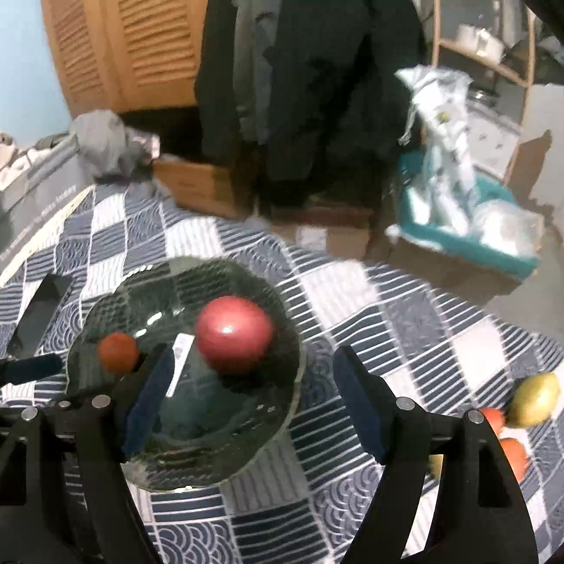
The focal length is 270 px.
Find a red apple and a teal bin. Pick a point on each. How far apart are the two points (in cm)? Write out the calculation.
Red apple: at (234, 339), depth ≈ 22.0 cm
Teal bin: at (463, 243), depth ≈ 36.4 cm
Offset in the image plane ≈ 40.9 cm
Depth offset = 36.4 − 22.0 = 14.4 cm
Total distance = √(offset in the image plane² + depth offset²) = √(40.9² + 14.4²) = 43.4 cm
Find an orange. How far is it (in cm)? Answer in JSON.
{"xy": [117, 352], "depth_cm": 23.7}
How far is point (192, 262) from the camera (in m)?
0.32
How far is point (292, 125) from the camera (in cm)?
43.7
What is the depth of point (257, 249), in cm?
33.9
